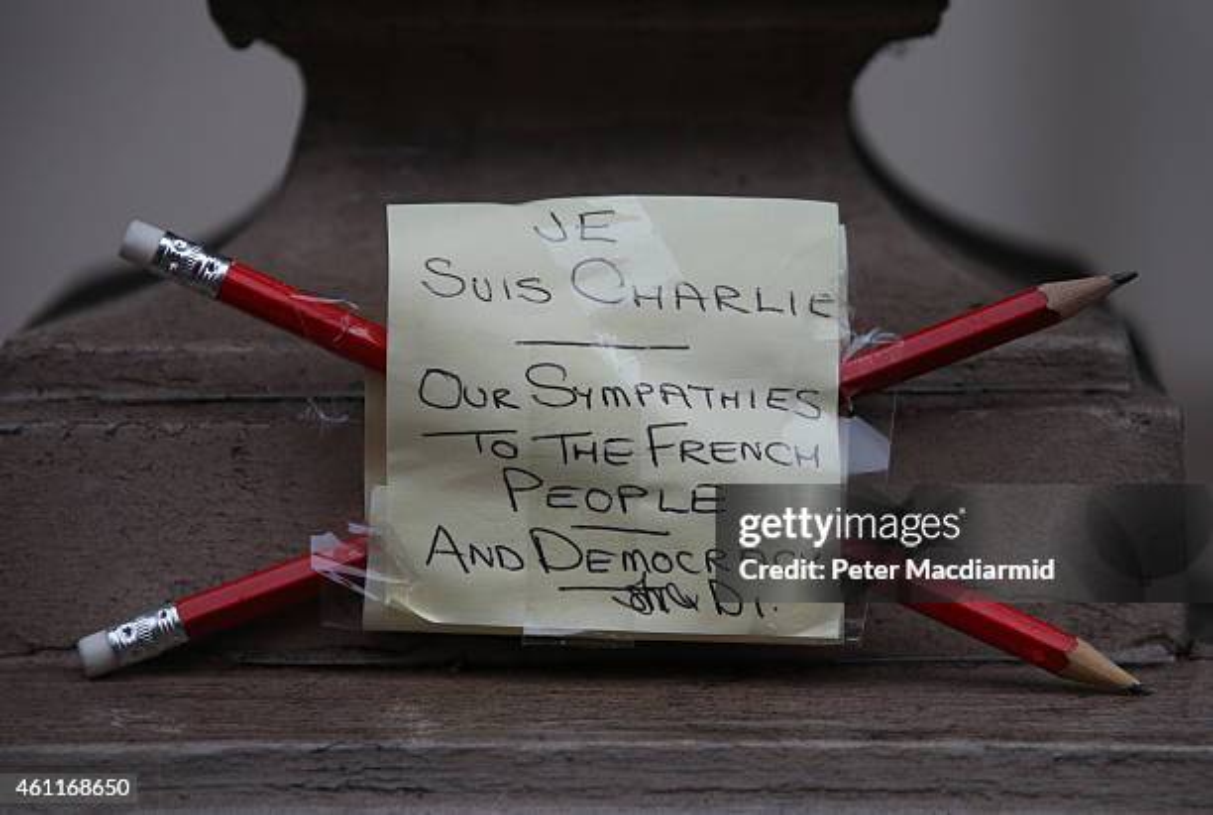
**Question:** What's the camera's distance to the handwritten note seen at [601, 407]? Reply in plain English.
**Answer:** From the lens, the handwritten note seen at [601, 407] is about 441 millimetres away.

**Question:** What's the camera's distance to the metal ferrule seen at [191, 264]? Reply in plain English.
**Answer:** From the lens, the metal ferrule seen at [191, 264] is about 437 millimetres away.

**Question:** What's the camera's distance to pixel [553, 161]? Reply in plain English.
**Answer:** From the lens, pixel [553, 161] is about 508 millimetres away.

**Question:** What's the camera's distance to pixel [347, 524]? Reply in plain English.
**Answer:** From the lens, pixel [347, 524] is about 461 millimetres away.

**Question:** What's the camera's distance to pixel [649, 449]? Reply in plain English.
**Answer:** From the lens, pixel [649, 449] is about 441 millimetres away.

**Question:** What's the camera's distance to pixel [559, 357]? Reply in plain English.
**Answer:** From the lens, pixel [559, 357] is about 444 millimetres away.

